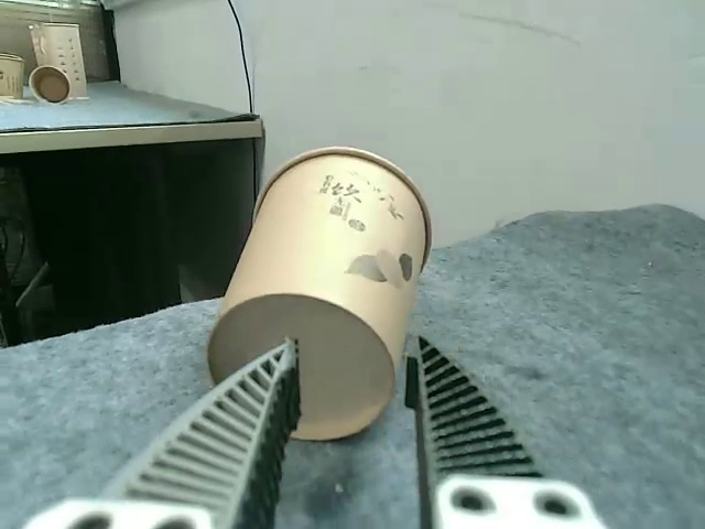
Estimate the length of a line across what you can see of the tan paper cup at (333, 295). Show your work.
Physical size ≈ 5.1 cm
Opposite edges: (239, 262), (406, 321)
Size in the image = √((406 - 239)² + (321 - 262)²) = 177 px
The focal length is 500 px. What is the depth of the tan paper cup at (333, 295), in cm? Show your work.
Depth = focal length · physical size / size in the image = 500 · 5.1 / 177 = 14.4 cm
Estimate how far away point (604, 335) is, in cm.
19.8
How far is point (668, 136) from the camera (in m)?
0.30
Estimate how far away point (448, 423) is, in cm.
9.3
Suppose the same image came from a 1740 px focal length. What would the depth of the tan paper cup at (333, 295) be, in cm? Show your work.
Depth = focal length · physical size / size in the image = 1740 · 5.1 / 177 = 50.1 cm
